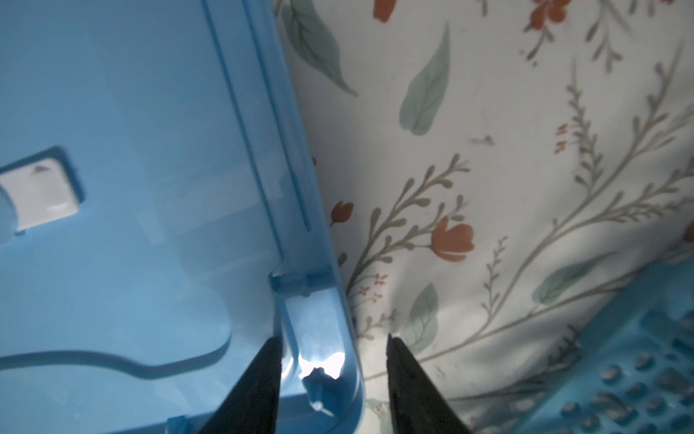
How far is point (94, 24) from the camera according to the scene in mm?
74

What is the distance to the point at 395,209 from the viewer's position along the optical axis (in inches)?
3.47

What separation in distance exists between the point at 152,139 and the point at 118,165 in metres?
0.016

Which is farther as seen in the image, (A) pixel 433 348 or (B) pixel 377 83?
(A) pixel 433 348

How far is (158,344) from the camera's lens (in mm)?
101

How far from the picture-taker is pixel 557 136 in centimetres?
8.1

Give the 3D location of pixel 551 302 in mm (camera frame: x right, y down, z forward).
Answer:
(84, 33, 94)

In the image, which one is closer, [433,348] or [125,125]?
[125,125]

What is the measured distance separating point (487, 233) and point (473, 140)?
0.032 metres

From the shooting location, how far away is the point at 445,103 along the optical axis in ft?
0.262

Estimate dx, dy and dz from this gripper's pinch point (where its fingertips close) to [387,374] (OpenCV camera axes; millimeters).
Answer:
(24, 16, 11)

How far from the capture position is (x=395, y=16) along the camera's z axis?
2.93 inches

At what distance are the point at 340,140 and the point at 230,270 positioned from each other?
0.060m

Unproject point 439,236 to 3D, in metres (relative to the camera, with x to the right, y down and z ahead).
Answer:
(0.039, 0.009, 0.090)

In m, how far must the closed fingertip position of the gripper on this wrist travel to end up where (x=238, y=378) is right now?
0.044

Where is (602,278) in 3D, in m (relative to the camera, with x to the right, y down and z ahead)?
(0.101, 0.023, 0.091)

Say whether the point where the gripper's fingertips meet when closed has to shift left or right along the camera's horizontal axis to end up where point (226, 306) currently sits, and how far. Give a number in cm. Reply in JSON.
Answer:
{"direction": "left", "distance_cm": 4.1}

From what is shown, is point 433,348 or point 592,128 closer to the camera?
point 592,128

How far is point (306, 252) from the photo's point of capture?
0.282ft

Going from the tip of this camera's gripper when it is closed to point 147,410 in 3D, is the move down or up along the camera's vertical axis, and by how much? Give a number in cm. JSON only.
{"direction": "down", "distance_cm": 3.4}

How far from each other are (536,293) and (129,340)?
164 millimetres

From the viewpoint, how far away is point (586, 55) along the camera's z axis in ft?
0.246

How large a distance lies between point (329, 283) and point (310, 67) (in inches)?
2.66

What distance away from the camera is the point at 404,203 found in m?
0.088

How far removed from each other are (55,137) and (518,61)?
0.154 meters
